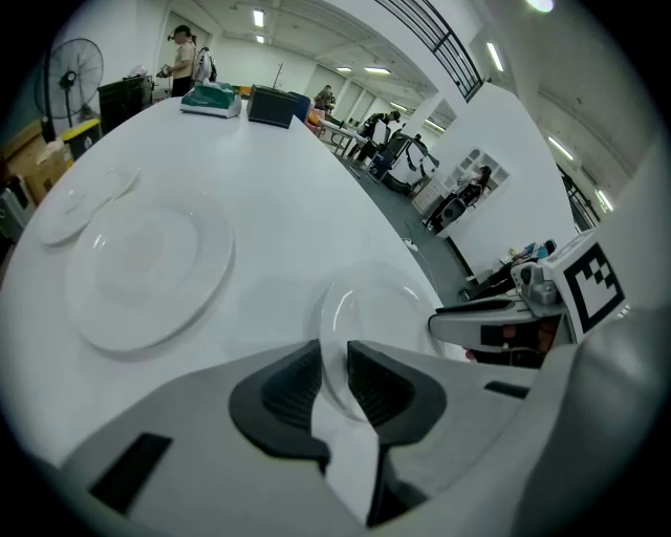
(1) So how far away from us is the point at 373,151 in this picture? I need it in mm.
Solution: Close to 2320 mm.
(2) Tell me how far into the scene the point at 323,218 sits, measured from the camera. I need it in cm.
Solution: Maybe 20.0 cm.
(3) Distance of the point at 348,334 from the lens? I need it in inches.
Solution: I'd estimate 5.1 in.
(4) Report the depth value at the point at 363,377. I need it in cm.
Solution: It's 9.0 cm away.
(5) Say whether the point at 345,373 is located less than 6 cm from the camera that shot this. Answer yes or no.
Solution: No.
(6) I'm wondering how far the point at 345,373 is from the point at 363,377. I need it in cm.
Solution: My estimate is 3.0 cm.
